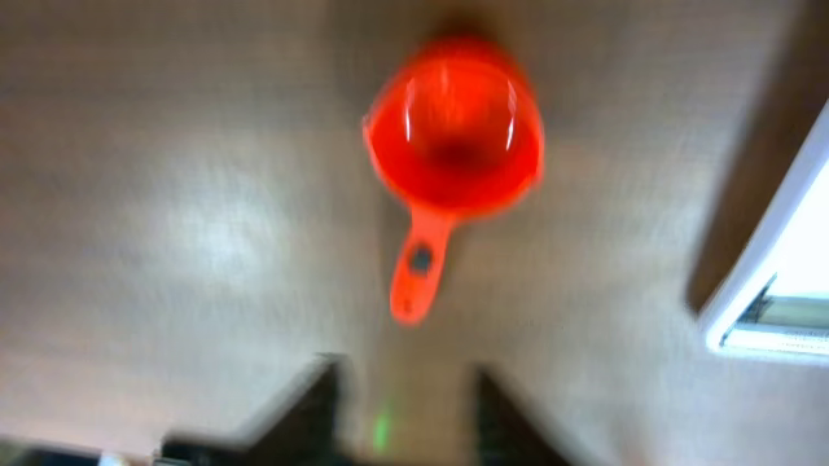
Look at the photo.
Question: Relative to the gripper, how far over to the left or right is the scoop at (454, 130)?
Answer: Probably 1.6 centimeters right.

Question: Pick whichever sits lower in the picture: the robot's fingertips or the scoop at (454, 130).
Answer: In the picture, the robot's fingertips appear lower than the scoop at (454, 130).

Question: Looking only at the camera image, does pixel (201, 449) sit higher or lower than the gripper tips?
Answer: In the camera image, pixel (201, 449) appears lower than the gripper tips.

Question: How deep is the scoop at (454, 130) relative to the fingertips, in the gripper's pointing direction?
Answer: The scoop at (454, 130) is 9.6 centimeters ahead.

